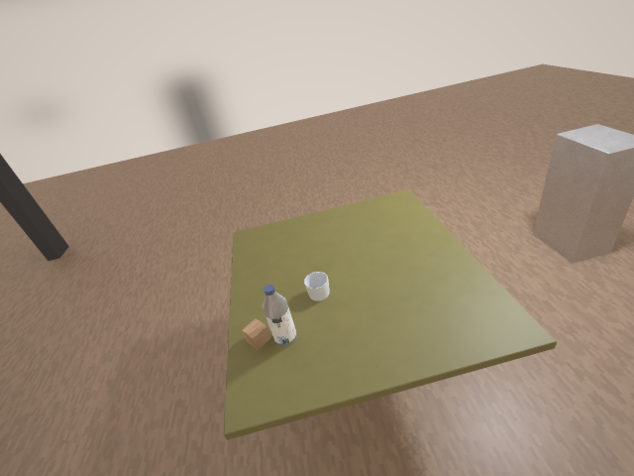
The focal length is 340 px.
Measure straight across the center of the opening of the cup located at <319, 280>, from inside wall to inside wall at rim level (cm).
7.6 centimeters

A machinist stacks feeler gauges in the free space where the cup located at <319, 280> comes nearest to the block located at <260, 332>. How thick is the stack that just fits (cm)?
18.2 centimeters

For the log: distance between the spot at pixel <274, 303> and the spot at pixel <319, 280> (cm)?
28.4 centimeters

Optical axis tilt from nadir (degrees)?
56 degrees

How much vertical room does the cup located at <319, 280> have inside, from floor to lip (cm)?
6.0 centimeters

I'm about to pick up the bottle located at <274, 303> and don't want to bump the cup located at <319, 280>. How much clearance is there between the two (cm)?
12.5 centimeters

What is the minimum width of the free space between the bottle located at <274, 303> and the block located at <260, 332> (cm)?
1.1 centimeters

